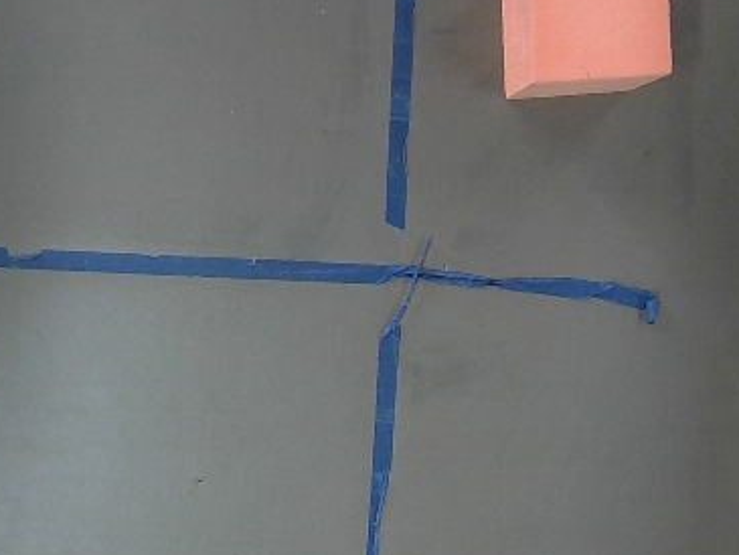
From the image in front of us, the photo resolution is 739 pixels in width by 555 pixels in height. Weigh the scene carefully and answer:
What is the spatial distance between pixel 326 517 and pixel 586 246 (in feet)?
0.622

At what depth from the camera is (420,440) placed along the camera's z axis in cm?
47.4

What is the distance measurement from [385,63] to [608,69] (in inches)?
4.32

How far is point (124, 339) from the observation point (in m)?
0.465

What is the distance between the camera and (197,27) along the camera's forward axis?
458 millimetres

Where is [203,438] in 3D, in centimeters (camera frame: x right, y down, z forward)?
(-8.4, 8.1, 47.0)

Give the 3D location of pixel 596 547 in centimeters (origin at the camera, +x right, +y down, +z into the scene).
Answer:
(11.7, 14.0, 48.1)

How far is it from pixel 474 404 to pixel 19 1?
29.5 centimetres

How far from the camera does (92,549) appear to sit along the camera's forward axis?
18.55 inches

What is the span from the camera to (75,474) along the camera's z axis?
18.45 inches

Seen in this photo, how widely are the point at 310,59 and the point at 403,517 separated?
23.3 centimetres

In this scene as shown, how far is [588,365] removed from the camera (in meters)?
0.475

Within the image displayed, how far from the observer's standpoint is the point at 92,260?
46.2 cm

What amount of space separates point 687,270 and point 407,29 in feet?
0.600

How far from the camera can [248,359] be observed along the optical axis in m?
0.468

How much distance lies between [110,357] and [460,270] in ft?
0.589

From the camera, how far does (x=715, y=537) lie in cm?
48.3

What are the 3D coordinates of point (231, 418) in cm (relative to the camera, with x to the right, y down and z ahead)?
(-6.9, 7.1, 47.0)
